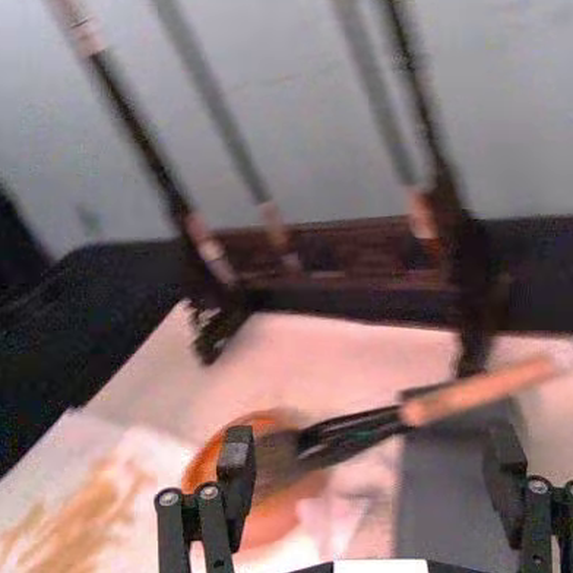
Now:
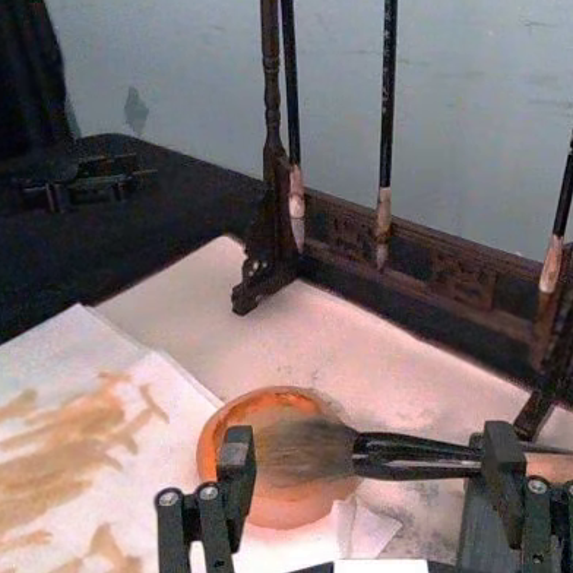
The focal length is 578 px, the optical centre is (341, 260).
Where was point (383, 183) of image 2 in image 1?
[259, 200]
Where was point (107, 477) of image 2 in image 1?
[111, 554]
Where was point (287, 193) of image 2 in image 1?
[196, 242]
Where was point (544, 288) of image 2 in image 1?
[427, 236]
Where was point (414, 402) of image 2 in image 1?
[368, 383]
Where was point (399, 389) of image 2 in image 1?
[355, 377]
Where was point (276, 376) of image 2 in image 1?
[245, 408]
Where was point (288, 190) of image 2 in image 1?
[195, 239]
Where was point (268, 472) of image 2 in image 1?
hidden
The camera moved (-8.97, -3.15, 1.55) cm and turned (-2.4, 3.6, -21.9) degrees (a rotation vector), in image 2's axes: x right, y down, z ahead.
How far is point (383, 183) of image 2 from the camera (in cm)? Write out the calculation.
Match in image 1: (259, 200)
Lens distortion: small
Without the rotation = (259, 200) rotated by (2.4, -3.6, 21.9) degrees = (255, 142)
Disparity in x = 255 - 383 = -128 px
Pixels from centre = 255 - 341 = -86 px
Depth = (focal length * move right - pixels from centre * move ahead) / disparity = (578 * (-8.97) - (-86) * 1.55) / (-128) = (-5184.66 - (-133.3)) / (-128) = -5051.36 / (-128) = 39.5 cm
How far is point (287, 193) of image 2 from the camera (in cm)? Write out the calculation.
Match in image 1: (196, 242)
Lens distortion: small
Without the rotation = (196, 242) rotated by (2.4, -3.6, 21.9) degrees = (179, 157)
Disparity in x = 179 - 287 = -108 px
Pixels from centre = 179 - 341 = -162 px
Depth = (focal length * move right - pixels from centre * move ahead) / disparity = (578 * (-8.97) - (-162) * 1.55) / (-108) = (-5184.66 - (-251.1)) / (-108) = -4933.56 / (-108) = 45.7 cm
